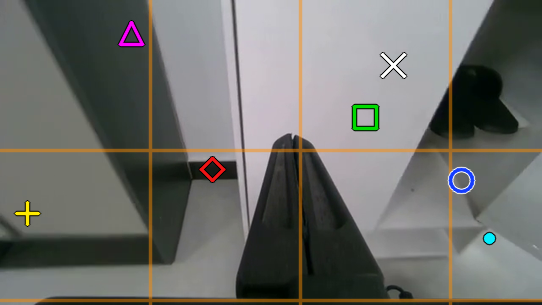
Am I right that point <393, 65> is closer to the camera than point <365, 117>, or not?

Yes

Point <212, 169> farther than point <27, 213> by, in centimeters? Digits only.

30.3

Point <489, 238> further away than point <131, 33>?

Yes

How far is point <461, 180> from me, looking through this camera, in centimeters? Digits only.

57.9

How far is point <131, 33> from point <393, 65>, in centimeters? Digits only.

37.4

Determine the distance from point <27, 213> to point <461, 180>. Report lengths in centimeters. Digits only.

80.4

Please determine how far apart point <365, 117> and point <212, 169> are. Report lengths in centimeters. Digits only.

50.1

